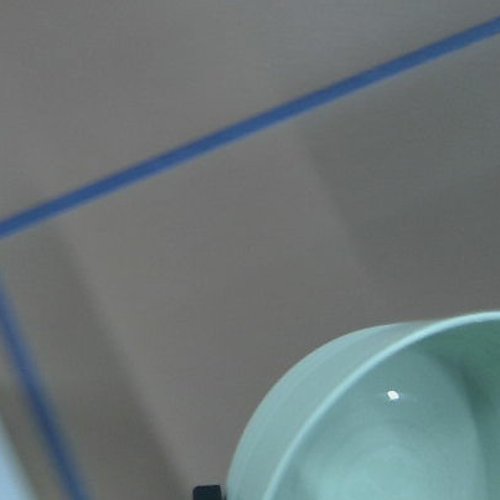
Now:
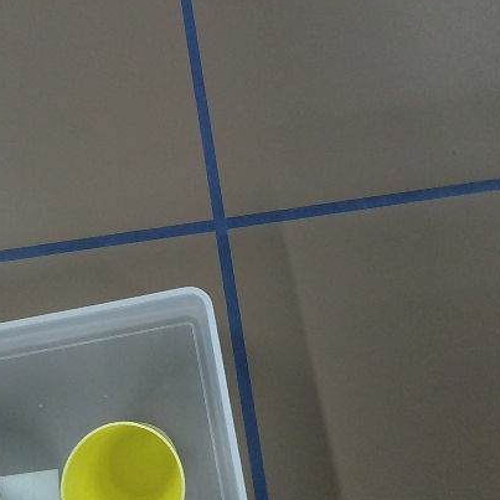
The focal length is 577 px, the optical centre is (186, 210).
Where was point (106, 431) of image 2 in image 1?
out of view
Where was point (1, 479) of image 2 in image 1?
out of view
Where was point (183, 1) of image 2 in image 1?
out of view
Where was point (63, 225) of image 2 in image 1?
out of view
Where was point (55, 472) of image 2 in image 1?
out of view
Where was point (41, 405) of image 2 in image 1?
out of view
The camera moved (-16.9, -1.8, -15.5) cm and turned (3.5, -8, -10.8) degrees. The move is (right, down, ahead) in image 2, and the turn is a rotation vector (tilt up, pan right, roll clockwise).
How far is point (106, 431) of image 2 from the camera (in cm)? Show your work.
In image 1: out of view, so can't triangulate
Depth ≈ 38.2 cm
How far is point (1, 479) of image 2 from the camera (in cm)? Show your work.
In image 1: out of view, so can't triangulate
Depth ≈ 44.1 cm
